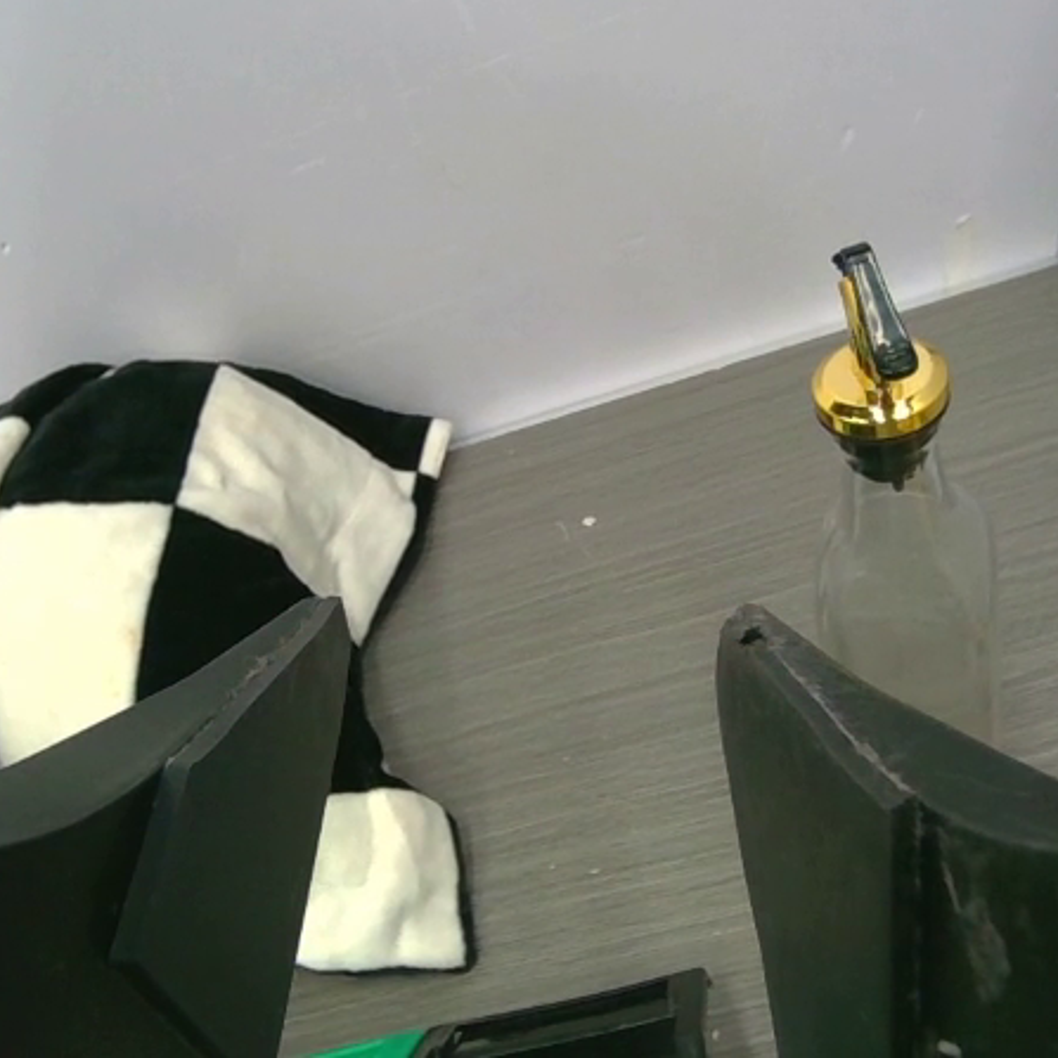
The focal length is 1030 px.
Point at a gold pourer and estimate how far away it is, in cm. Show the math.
Position in the image: (879, 382)
Edge pixels: (865, 243), (887, 441)
Span in pixels = √((887 − 865)² + (441 − 243)²) = 199 px
Physical span ≈ 5.0 cm
Depth = focal length × physical span ÷ span in pixels = 1030 × 5.0 ÷ 199 = 25.9 cm
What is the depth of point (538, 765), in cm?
53.1
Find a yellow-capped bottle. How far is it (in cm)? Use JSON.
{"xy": [907, 543], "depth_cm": 29.5}
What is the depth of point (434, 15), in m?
0.557
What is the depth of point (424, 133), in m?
0.600
